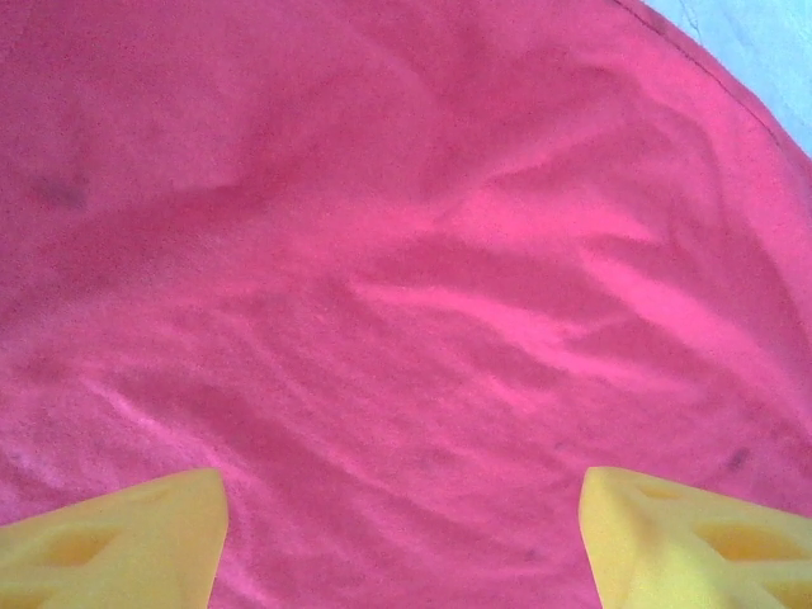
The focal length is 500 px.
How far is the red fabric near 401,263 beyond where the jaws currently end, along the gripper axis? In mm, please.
90

